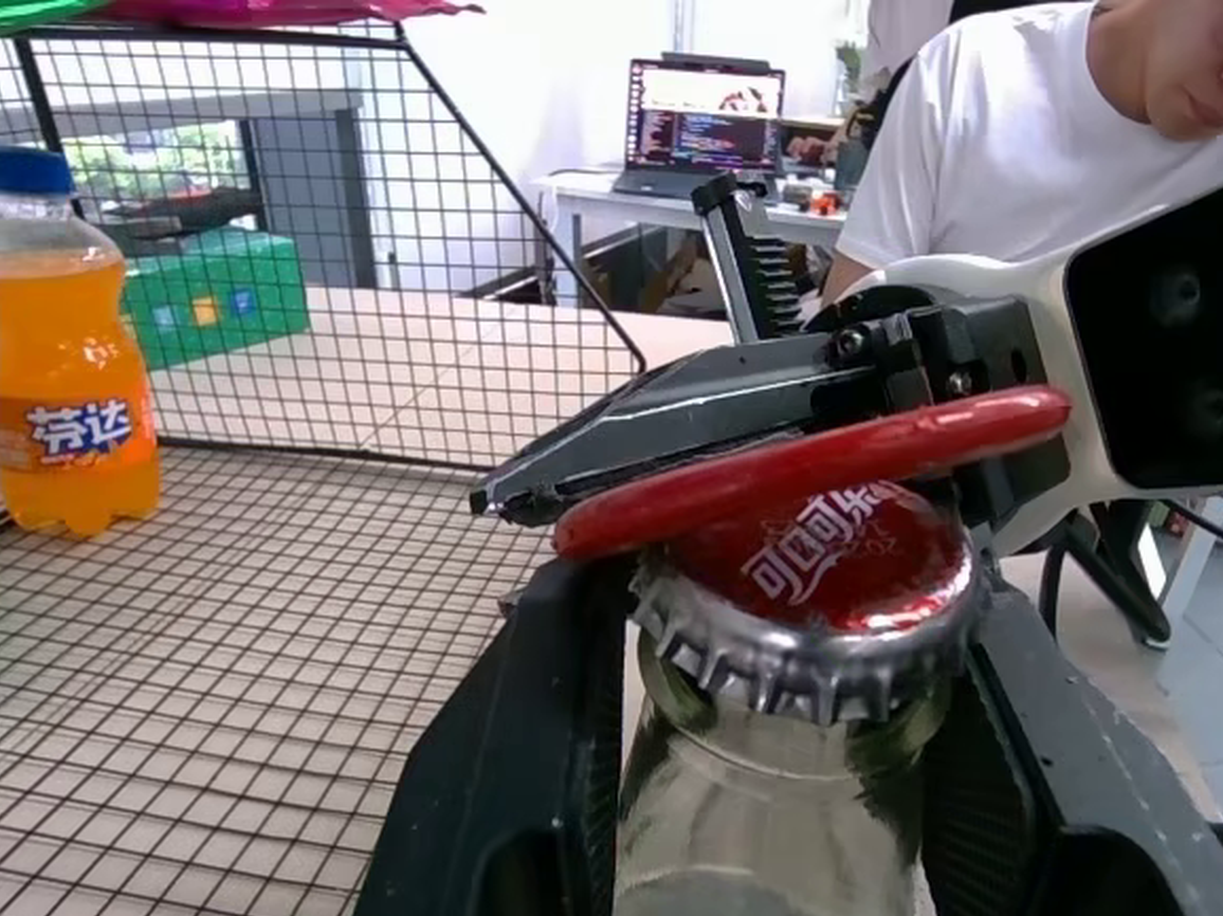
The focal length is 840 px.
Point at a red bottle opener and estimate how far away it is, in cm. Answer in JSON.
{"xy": [936, 438], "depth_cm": 7.3}
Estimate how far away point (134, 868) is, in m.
0.231
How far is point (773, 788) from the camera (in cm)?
7.6
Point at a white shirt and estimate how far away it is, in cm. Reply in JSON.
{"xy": [1006, 159], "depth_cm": 79.9}
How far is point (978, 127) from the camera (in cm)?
80.1
